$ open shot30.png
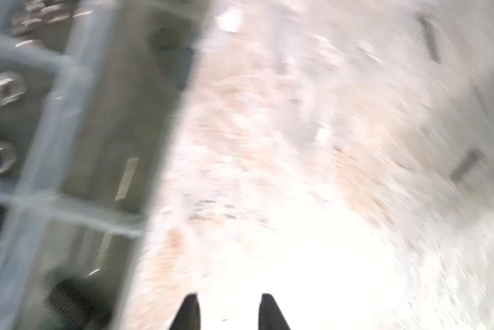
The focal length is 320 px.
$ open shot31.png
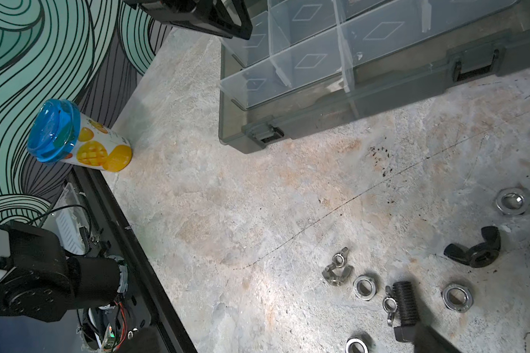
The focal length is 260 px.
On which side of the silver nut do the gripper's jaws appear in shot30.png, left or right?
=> right
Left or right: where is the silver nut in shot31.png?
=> right
